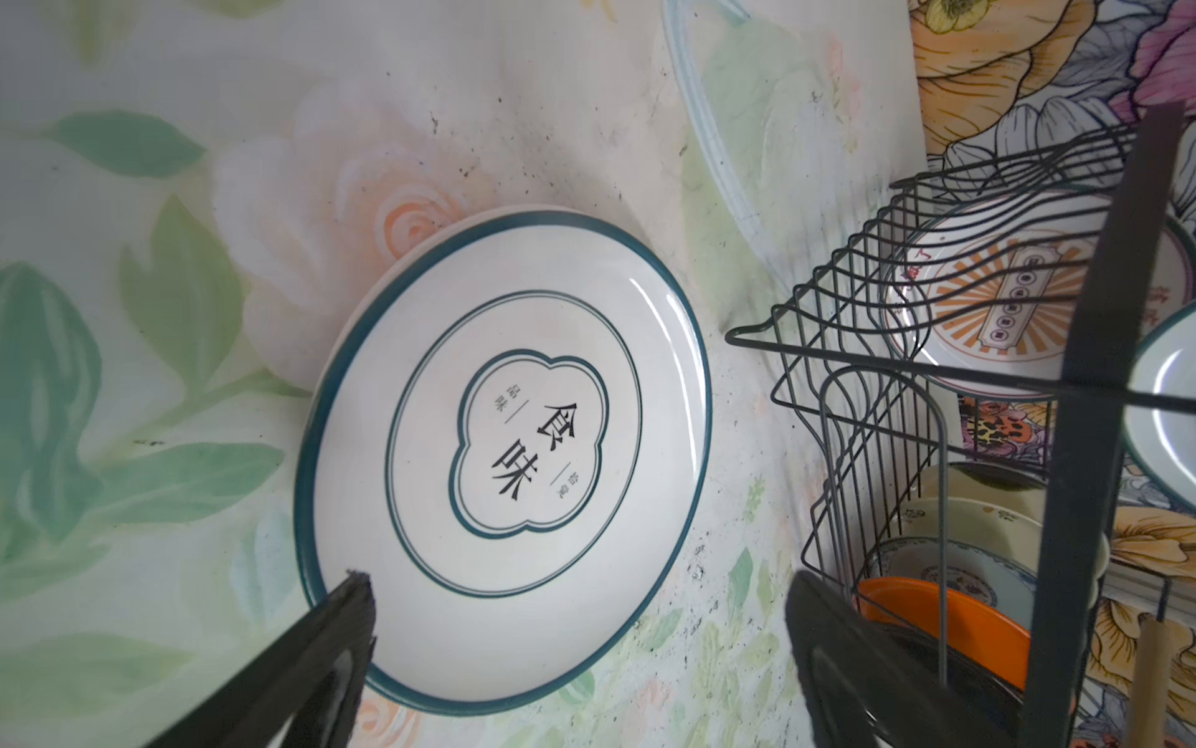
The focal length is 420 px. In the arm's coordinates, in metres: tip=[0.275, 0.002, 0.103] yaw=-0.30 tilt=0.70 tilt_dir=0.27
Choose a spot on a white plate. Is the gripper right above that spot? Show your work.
White plate: pixel (504, 450)
Where the gripper would land: (463, 491)
Gap right in the picture ~ 0.017 m
Gap up in the picture ~ 0.012 m
Picture right, in the arm's axes = (cos(yaw), sin(yaw)) = (cos(-0.30), sin(-0.30)) = (0.955, -0.296)
Picture up, in the arm's axes = (-sin(yaw), cos(yaw)) = (0.296, 0.955)
Move = gap right * picture right + gap up * picture up = 0.017 * (0.955, -0.296) + 0.012 * (0.296, 0.955) = (0.020, 0.006) m
Target = tip + move = (0.275, 0.002) + (0.020, 0.006) = (0.295, 0.008) m
Distance to move = sqrt(0.020**2 + 0.006**2) = 0.021 m
Lined up (within 0.02 m)? 0.021 >= 0.02, so no
